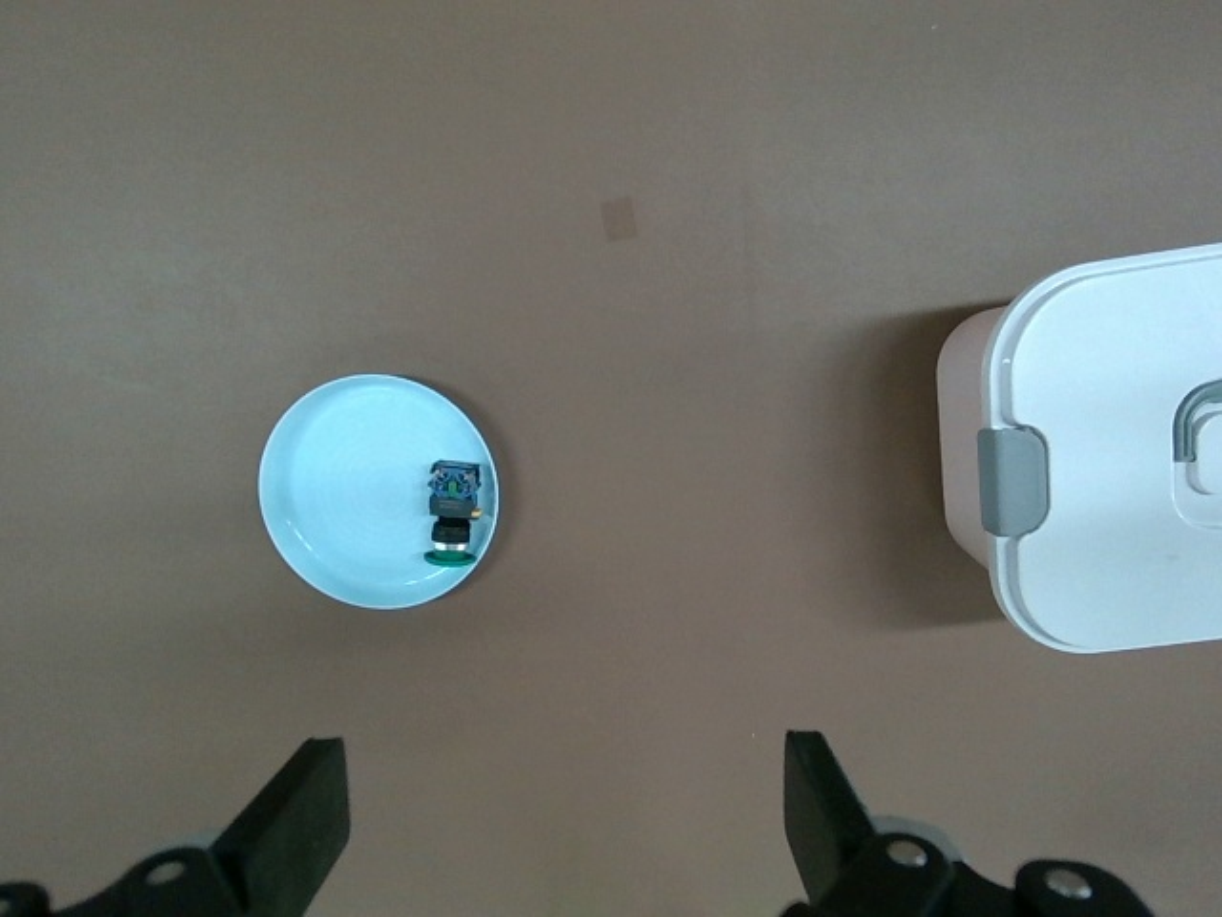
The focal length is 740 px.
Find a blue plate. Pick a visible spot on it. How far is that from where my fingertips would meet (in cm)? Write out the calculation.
Where the fingertips would meet: at (570, 746), depth: about 16.4 cm
Blue plate: at (350, 453), depth: about 57.9 cm
Ahead = object depth - fingertip depth = 57.9 - 16.4 = 41.5 cm
Right of the fingertips: about -19.9 cm
Down from the fingertips: about -7.2 cm
Total distance = sqrt(ahead^2 + right^2 + down^2) = sqrt(41.5^2 + (-19.9)^2 + (-7.2)^2) = 46.6 cm
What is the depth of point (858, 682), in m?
0.614
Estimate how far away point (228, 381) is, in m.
0.573
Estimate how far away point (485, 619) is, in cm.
60.5
